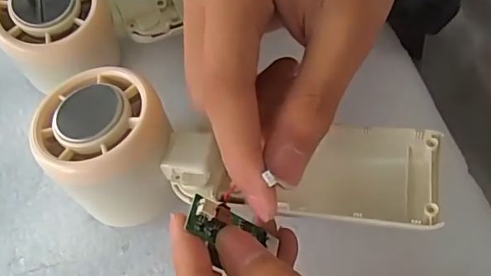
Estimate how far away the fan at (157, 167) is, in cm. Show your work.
Opposite edges: (29, 143), (440, 148)
Actual size ≈ 17.5 cm
Size in pixels = √((440 - 29)² + (148 - 143)²) = 411 px
Focal length ≈ 480 px
Distance = focal length · actual size / size in pixels = 480 · 17.5 / 411 = 20.4 cm
